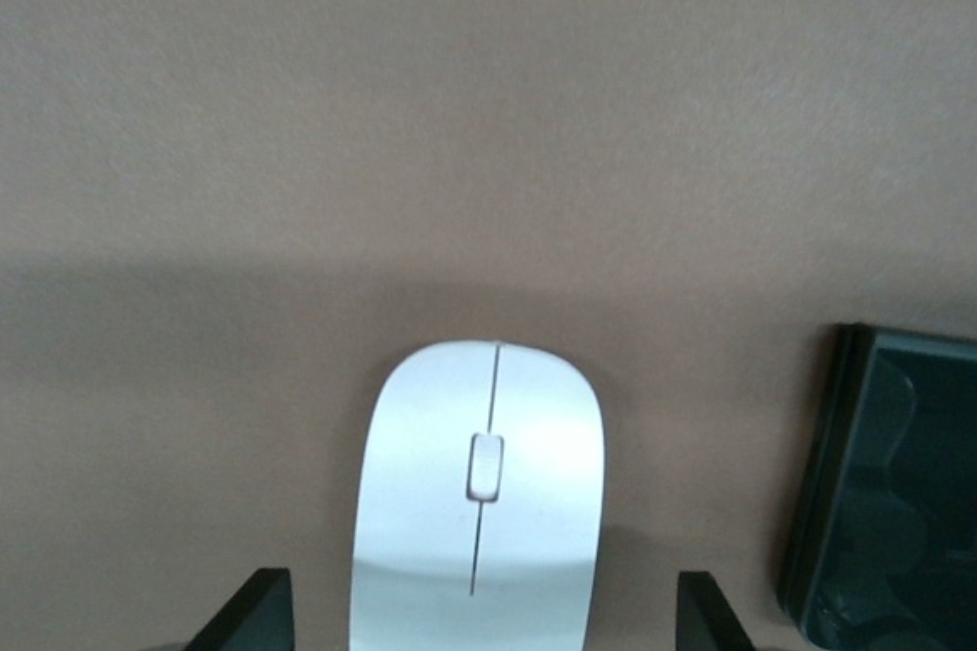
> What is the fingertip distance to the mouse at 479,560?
About 19 millimeters.
